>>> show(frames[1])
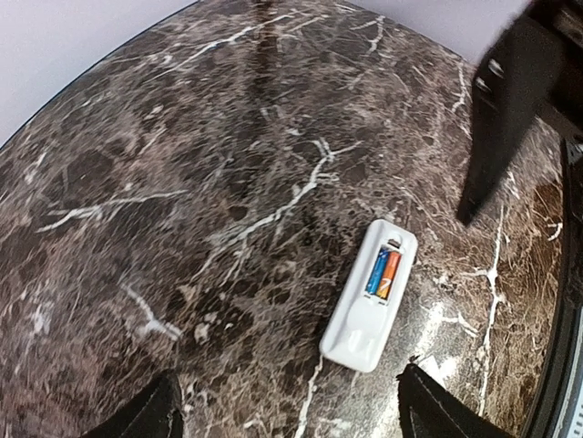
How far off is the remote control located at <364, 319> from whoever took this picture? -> About 22.9 cm.
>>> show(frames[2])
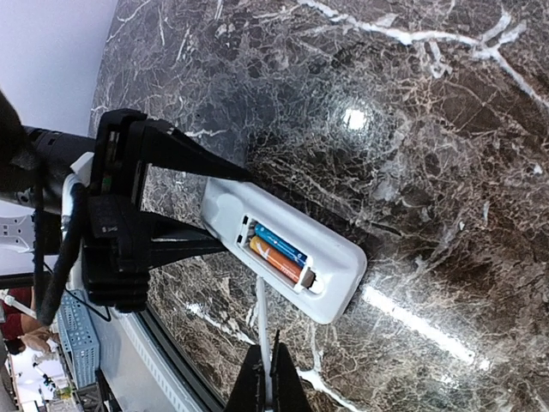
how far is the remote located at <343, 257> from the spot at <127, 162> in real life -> About 12.8 cm.
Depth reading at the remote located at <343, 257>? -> About 14.3 cm.
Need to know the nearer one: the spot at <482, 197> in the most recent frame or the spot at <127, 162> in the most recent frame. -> The spot at <482, 197> in the most recent frame.
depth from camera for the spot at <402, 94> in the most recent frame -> About 13.1 cm.
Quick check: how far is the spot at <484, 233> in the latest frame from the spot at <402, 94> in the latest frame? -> About 7.8 cm.
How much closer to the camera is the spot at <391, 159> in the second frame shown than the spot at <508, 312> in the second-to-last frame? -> 12.1 cm.
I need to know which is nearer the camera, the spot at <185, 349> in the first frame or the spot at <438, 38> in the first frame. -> The spot at <185, 349> in the first frame.
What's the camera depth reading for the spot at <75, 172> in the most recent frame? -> About 14.1 cm.
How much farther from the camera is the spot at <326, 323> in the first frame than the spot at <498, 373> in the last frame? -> 15.0 cm.
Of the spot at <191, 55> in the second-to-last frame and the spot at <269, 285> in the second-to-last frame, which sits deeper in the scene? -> The spot at <191, 55> in the second-to-last frame.
